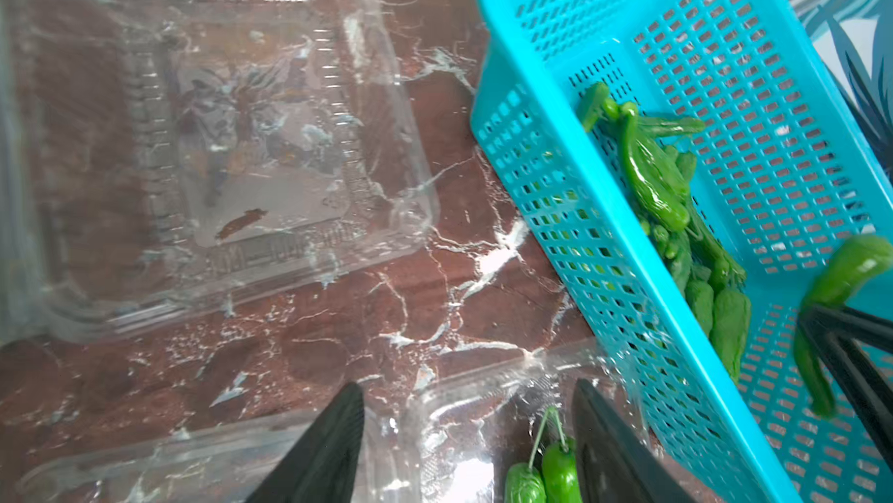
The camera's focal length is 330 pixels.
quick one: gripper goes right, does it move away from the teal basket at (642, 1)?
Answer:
Nope.
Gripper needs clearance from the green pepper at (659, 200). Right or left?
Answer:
left
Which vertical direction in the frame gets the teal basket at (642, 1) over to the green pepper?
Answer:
down
